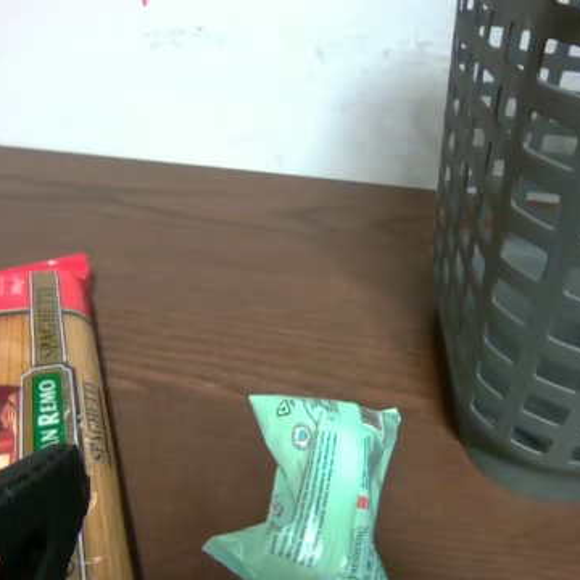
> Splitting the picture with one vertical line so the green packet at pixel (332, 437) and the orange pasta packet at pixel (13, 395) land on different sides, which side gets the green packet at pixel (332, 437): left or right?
Right.
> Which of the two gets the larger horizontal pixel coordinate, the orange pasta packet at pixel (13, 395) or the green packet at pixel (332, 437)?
The green packet.
